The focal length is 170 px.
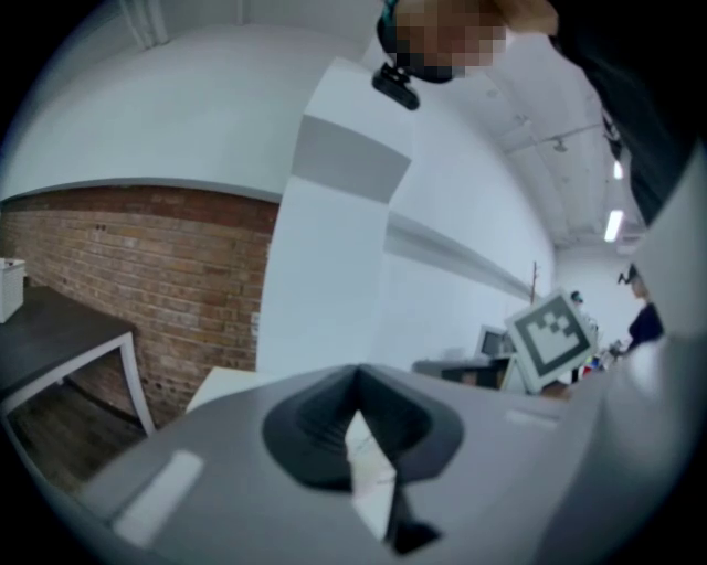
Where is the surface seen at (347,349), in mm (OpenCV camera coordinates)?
(-29, 258, 607)

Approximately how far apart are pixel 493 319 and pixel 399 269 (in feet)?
4.386

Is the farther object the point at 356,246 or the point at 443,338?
the point at 443,338

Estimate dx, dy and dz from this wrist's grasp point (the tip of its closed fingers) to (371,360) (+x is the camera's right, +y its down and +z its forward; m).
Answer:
(0.083, 0.379, 0.749)

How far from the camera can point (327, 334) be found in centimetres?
57.8

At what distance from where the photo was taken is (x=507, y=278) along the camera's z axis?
143.0 cm

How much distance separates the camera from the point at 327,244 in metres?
0.566

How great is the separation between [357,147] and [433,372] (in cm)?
62.8

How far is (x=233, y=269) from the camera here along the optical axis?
0.611m

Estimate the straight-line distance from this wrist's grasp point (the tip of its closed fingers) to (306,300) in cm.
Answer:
47.1

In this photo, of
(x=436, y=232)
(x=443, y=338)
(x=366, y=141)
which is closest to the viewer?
(x=366, y=141)

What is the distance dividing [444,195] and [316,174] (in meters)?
0.722

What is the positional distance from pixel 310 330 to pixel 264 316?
16.4 centimetres

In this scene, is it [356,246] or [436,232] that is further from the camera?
[436,232]

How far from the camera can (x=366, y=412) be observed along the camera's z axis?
0.095m

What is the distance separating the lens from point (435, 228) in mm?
789

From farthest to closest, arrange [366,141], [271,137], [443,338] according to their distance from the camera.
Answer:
[443,338], [271,137], [366,141]

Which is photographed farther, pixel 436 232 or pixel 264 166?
pixel 436 232

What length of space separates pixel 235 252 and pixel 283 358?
47.5cm

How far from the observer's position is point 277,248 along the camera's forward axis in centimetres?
50.9

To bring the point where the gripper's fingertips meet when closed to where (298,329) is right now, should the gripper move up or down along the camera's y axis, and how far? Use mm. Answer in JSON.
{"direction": "down", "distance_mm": 110}

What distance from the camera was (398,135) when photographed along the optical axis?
483mm

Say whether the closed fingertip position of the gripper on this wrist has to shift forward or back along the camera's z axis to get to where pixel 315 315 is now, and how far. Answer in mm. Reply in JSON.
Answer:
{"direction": "forward", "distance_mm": 450}

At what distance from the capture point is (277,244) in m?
0.508

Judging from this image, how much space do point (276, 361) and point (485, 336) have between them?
4.009 feet

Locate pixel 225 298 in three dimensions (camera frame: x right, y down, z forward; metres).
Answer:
(-0.548, 0.071, 0.601)

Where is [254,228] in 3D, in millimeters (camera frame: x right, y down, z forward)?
(-429, -226, 631)
